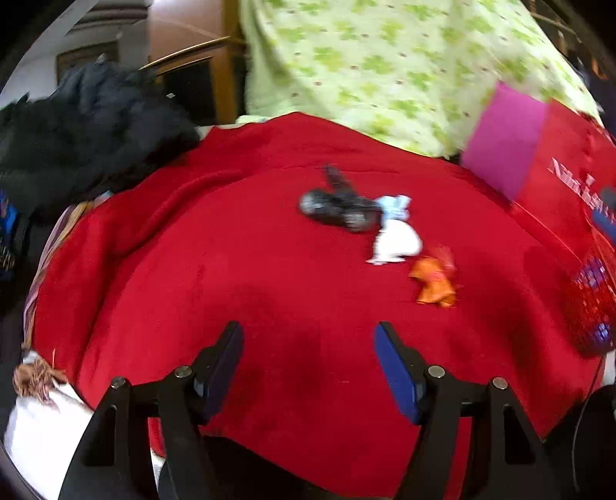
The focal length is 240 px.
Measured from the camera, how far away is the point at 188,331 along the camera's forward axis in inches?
9.28

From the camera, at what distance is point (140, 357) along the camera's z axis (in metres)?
0.210

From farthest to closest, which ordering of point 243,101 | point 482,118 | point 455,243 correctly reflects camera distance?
point 243,101
point 482,118
point 455,243

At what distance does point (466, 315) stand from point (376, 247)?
160 mm

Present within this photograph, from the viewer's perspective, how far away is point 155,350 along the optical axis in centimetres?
21.8

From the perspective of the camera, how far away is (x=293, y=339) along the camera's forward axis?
9.21 inches

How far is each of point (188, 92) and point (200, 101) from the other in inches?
3.10

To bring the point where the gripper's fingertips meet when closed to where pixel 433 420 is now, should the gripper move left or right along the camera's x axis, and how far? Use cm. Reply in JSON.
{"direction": "right", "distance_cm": 3.7}

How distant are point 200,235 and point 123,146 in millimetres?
318

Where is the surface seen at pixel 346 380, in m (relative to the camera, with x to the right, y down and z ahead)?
(0.038, 0.112, 0.206)

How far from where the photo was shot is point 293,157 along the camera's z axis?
551 mm

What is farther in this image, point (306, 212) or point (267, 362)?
point (306, 212)

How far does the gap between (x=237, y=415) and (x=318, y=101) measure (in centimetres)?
93.5

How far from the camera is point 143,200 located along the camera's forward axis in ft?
1.228

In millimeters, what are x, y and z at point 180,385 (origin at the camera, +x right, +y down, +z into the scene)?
(-44, 42, 65)

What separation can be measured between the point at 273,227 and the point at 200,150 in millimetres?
403

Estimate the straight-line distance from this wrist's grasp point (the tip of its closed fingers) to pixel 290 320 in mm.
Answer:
122

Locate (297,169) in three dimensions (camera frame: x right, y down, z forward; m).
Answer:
(-0.023, -0.222, 0.523)

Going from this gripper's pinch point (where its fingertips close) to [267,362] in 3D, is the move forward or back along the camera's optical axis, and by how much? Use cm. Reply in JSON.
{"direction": "forward", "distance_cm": 8.7}

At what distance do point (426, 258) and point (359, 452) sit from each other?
0.829 feet

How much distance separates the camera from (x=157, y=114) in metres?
0.348

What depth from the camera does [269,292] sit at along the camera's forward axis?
273mm

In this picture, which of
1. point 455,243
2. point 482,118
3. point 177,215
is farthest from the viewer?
point 482,118

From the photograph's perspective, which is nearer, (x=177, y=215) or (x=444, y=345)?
(x=444, y=345)

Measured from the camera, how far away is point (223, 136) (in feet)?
1.909

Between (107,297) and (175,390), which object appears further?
(107,297)

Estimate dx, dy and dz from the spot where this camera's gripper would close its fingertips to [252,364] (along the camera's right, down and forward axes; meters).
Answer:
(-0.054, 0.066, 0.086)
